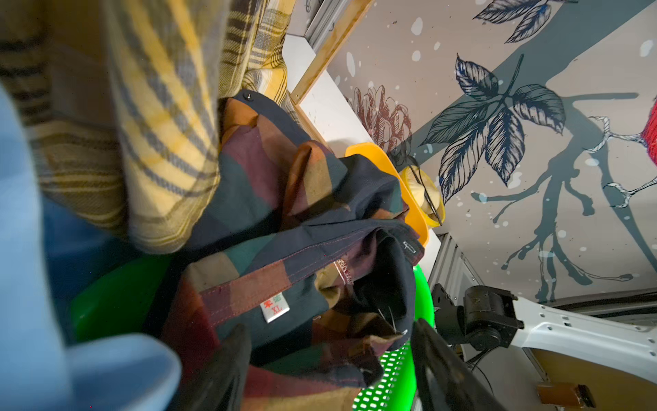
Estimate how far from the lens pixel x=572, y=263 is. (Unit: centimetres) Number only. 58.2
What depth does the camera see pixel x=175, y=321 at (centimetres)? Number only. 12.3
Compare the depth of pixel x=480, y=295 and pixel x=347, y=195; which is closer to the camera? pixel x=347, y=195
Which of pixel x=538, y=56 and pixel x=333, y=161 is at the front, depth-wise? pixel x=333, y=161
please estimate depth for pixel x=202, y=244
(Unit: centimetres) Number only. 17.2
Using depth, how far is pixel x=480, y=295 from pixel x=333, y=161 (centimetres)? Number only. 36.6
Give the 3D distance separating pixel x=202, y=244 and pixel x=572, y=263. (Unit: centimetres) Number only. 83.4
